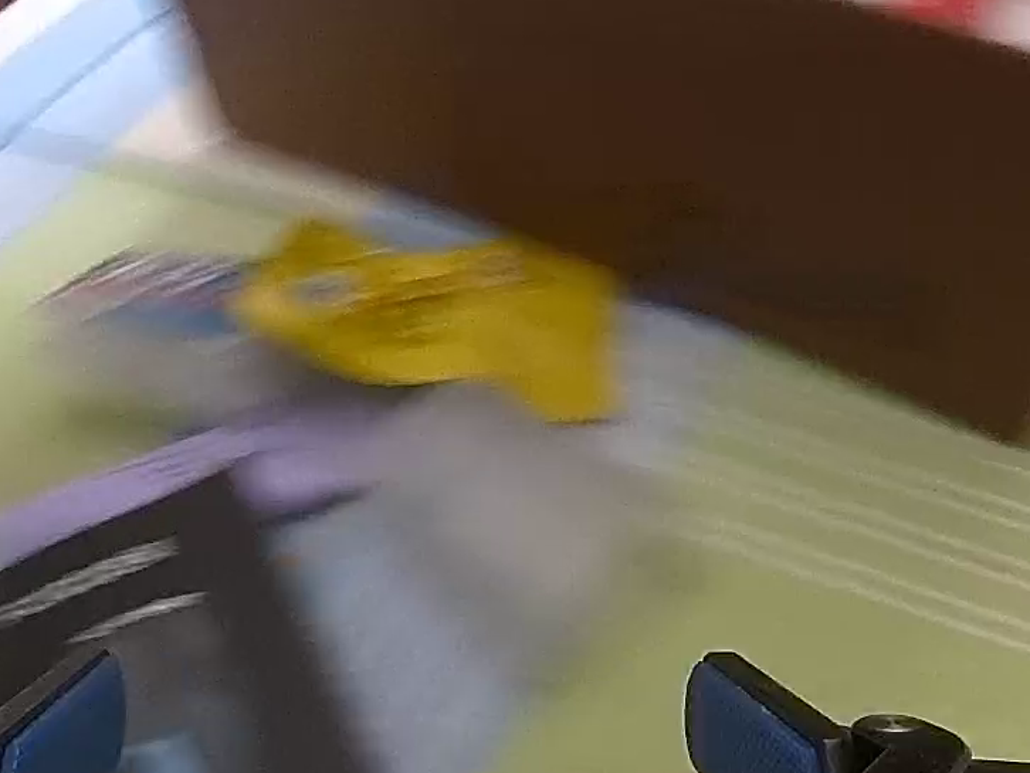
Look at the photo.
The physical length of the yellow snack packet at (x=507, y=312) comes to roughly 111 mm.
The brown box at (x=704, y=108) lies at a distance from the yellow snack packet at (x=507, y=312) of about 93 mm.
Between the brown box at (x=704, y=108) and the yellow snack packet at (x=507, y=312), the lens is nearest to the brown box.
